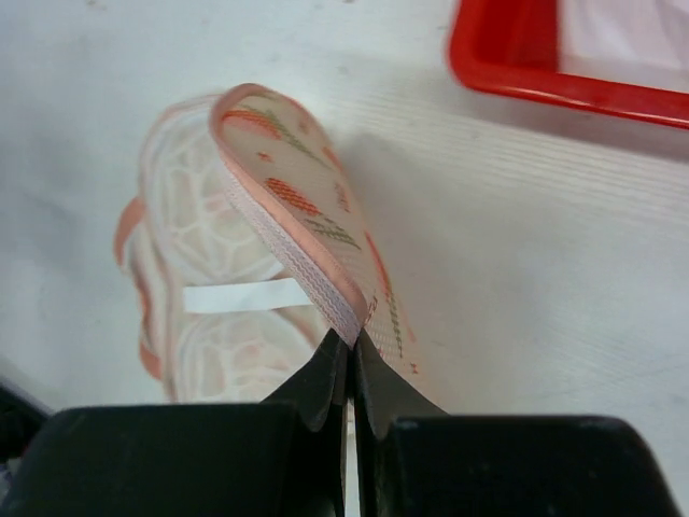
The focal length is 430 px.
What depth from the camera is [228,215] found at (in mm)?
348

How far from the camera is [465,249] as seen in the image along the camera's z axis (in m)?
0.293

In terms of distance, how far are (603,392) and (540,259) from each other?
0.317ft

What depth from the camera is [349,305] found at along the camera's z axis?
12.7cm

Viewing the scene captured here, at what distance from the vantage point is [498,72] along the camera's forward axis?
0.199 metres

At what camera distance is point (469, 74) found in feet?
0.670

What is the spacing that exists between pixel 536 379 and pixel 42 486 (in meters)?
0.305

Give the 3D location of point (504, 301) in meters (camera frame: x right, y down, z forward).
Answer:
(0.103, 0.024, 0.289)

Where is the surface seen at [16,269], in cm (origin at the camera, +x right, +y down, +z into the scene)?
(-40.3, 0.5, 50.1)

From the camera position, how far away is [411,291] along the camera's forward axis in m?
0.314

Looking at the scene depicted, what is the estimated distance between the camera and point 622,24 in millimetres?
224

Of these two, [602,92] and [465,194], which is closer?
[602,92]

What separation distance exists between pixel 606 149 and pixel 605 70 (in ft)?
0.144

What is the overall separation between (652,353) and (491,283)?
0.105 meters

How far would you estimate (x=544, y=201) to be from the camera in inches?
10.56

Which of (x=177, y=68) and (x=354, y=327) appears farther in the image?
(x=177, y=68)

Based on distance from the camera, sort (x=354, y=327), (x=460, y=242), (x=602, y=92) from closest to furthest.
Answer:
(x=354, y=327), (x=602, y=92), (x=460, y=242)
